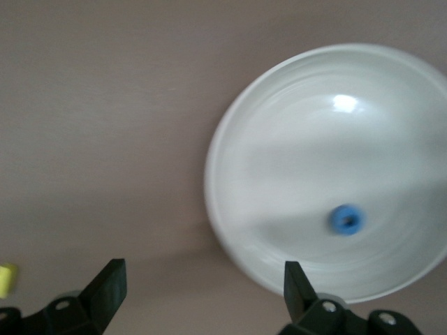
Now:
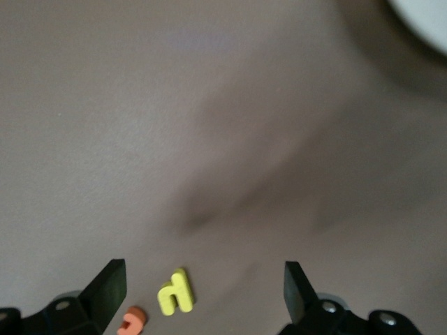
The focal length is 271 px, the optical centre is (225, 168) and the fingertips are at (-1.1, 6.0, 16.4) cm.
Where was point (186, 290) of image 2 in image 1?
[4, 283]
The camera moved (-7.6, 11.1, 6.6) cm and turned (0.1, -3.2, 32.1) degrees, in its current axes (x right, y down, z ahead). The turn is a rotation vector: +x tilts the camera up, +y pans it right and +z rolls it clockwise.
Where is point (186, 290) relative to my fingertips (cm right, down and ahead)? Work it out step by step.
Same point in image 1: (4, 283)
Lens distortion: small
Without the rotation = (4, 283) rotated by (-0.1, 3.2, -32.1) degrees = (117, 372)
Disparity in y = 372 - 290 = 82 px
Pixels from centre = 372 - 168 = 204 px
Depth = (focal length · move down - pixels from centre · move ahead) / disparity = (271 · 11.1 - 204 · 6.6) / 82 = (3008.1 - 1346.4) / 82 = 1661.7 / 82 = 20.3 cm
Right of the camera = (x - centre x) · depth / focal length = (186 - 225) · 20.3 / 271 = -2.9 cm
Down from the camera = (y - centre y) · depth / focal length = (290 - 168) · 20.3 / 271 = 9.1 cm
From the fingertips = (right, down, depth) - fingertips = (-2.9, 9.1, 20.3) - (-1.1, 6.0, 16.4) = (-1.8, 3.1, 3.9) cm
Would closing now pinch that exact spot? no
